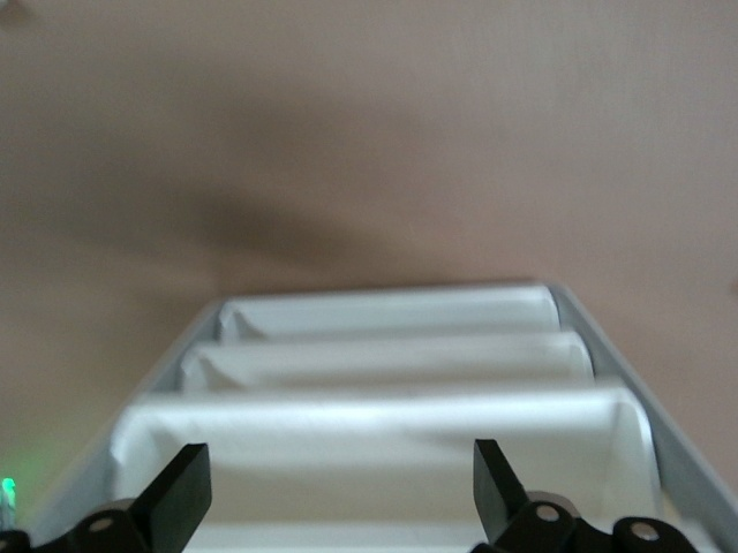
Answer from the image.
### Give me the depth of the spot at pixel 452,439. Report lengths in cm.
22.9 cm.

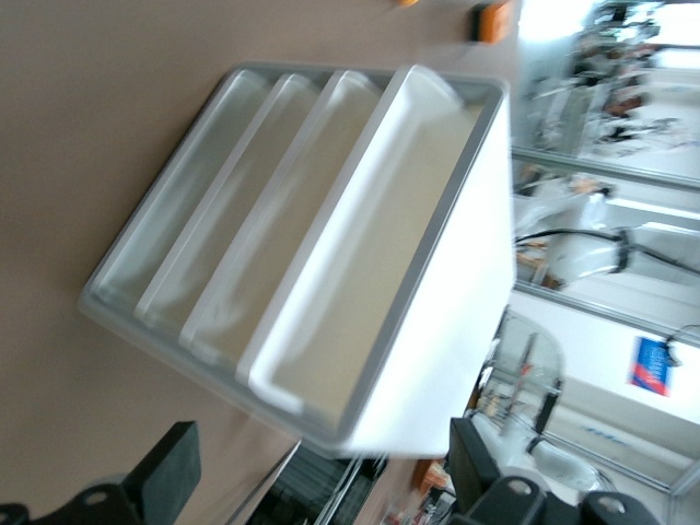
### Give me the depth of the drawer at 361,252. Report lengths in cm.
31.3 cm.

